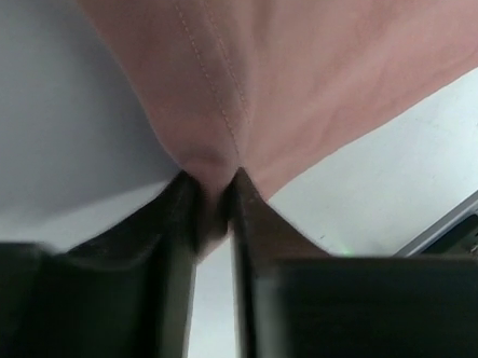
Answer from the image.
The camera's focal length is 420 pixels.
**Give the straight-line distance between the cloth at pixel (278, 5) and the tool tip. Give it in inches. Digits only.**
2.4

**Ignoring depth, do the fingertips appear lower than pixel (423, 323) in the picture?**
no

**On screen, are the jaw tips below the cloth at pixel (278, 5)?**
yes

